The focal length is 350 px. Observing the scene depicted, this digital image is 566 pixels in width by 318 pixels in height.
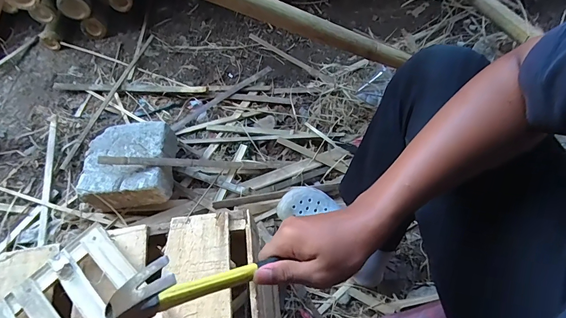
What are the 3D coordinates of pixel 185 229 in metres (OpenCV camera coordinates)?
(-0.137, 0.100, 0.488)

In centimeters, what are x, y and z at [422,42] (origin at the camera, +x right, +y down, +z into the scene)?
(44.1, -36.9, 109.8)

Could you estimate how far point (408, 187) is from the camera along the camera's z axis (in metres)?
0.35

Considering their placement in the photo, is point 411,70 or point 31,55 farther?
point 31,55

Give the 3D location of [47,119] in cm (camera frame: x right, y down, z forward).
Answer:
(-68.6, -11.5, 100.9)

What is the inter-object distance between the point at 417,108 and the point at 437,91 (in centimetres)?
3.2

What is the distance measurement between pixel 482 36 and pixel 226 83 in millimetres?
785

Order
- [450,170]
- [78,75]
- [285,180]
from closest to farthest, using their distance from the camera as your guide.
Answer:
[450,170] < [285,180] < [78,75]

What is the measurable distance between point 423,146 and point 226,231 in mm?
277

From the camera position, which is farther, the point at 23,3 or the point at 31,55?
the point at 31,55

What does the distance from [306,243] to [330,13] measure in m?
1.02

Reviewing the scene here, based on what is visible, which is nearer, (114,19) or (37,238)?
(37,238)

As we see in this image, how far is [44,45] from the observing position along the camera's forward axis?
1.18m

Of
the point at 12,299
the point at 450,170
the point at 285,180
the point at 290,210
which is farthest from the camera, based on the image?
the point at 285,180

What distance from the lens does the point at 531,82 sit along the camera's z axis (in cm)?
32.3

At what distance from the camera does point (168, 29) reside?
1.20 m

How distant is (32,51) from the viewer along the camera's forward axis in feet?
3.86

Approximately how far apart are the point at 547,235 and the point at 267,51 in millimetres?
914

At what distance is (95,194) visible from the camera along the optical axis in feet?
2.56

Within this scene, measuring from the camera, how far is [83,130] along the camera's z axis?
987 mm

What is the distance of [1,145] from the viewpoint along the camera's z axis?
98.1 cm

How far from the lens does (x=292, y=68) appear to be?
3.629 feet

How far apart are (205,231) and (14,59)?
1.13m
